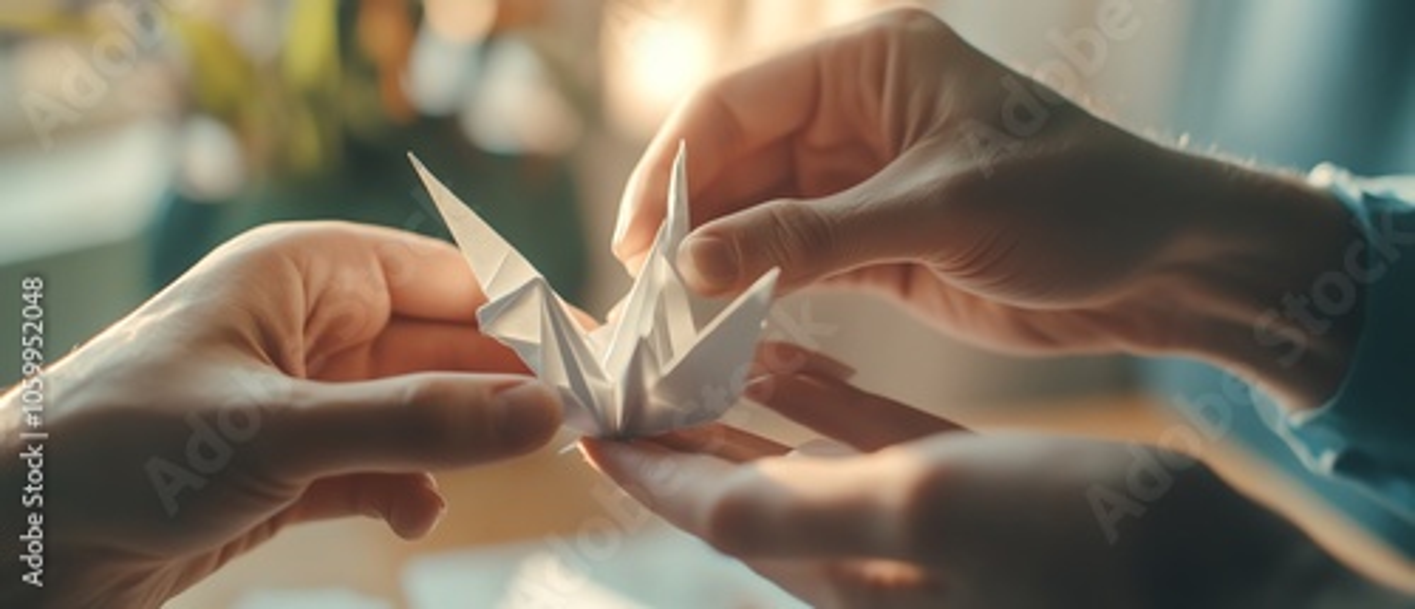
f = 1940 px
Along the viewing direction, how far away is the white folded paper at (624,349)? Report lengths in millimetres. about 437 millimetres
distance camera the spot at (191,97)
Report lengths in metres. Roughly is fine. about 0.55 metres
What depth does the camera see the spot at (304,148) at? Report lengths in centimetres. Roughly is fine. about 56 centimetres
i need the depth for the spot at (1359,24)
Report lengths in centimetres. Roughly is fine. about 65 centimetres
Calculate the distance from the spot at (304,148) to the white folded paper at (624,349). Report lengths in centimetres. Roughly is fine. about 17 centimetres
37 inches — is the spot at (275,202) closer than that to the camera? yes
